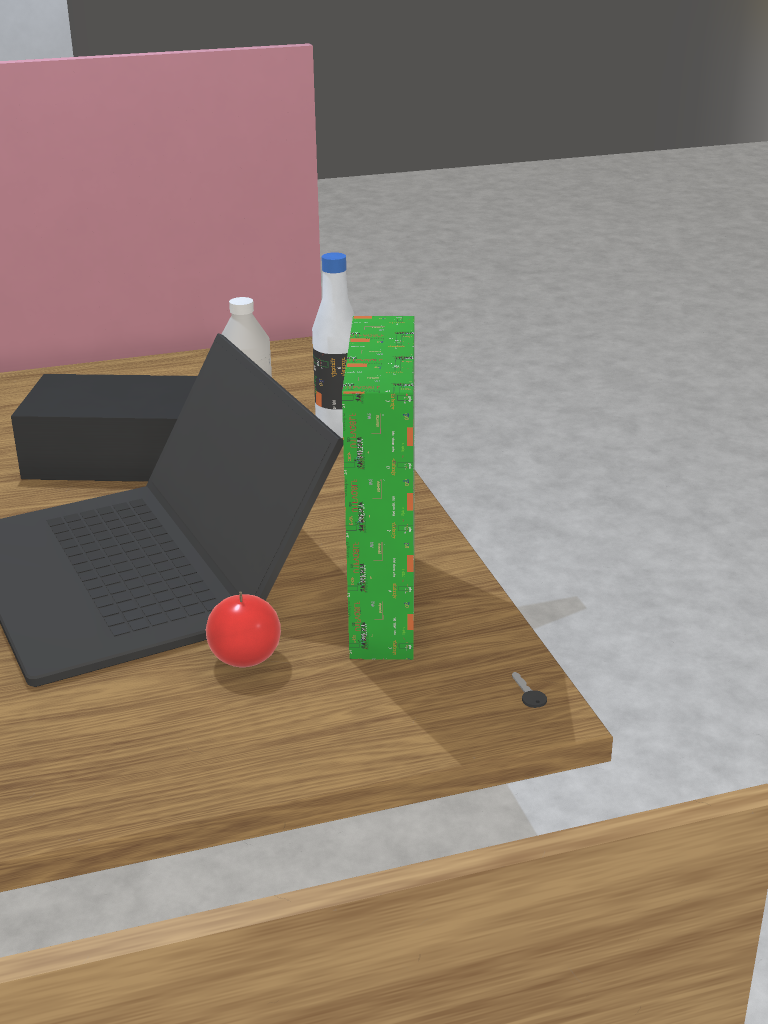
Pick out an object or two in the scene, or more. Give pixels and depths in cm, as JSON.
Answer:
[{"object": "key", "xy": [530, 694], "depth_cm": 116.7}, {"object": "bottle", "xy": [331, 341], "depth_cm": 160.1}]

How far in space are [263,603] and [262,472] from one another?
17.2cm

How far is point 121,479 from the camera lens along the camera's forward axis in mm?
1559

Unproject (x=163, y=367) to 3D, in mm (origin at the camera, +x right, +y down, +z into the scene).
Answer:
(-322, -211, 1885)

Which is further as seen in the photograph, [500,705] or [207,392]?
[207,392]

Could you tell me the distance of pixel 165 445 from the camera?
151.2 centimetres

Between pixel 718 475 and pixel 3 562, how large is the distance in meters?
2.142

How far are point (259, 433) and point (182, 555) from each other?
156 mm

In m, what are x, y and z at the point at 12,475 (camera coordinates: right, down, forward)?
(-0.454, -0.045, 1.578)

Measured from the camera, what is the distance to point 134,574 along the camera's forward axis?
4.401ft

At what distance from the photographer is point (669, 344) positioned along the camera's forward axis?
153.81 inches

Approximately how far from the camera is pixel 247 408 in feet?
4.525

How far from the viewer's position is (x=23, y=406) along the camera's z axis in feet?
5.088

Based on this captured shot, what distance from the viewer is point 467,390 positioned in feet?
11.844

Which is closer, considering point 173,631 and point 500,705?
point 500,705

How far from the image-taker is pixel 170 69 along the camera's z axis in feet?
5.755

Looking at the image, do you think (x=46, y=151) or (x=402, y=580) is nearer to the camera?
(x=402, y=580)

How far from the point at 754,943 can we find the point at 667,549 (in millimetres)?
1918
